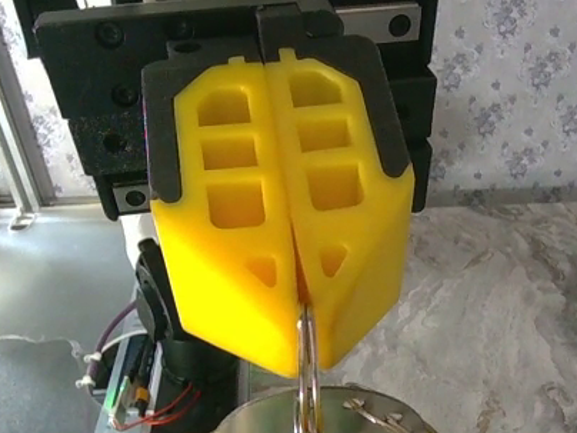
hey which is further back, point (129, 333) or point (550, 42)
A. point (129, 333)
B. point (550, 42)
B. point (550, 42)
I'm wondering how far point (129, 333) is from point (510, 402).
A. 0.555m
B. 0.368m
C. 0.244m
B. 0.368m
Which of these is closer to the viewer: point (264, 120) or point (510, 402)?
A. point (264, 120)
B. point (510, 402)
A. point (264, 120)
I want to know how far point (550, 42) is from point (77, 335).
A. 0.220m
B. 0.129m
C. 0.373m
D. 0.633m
D. 0.633m
